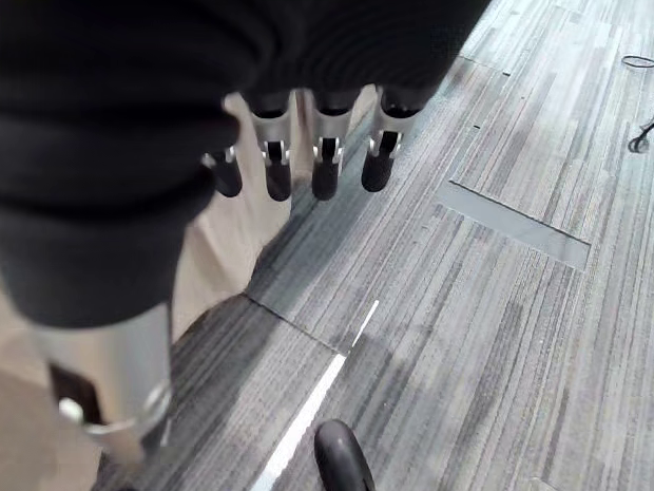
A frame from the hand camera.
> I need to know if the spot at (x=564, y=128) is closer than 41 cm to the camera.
No.
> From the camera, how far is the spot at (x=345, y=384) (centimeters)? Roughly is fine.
It's about 55 cm away.
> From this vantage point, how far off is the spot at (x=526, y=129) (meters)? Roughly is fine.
The depth is 0.89 m.
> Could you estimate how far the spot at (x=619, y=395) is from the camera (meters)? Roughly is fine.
0.56 m.
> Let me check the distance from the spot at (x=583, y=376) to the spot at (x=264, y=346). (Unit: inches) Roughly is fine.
Around 22 in, point to point.
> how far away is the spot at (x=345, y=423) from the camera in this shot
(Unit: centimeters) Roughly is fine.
I'd estimate 53 cm.
